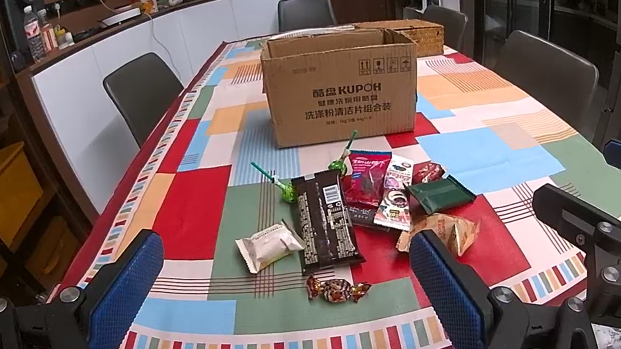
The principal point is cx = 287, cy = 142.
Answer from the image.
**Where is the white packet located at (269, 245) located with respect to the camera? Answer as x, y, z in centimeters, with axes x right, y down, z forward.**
(-1.7, 10.0, 29.1)

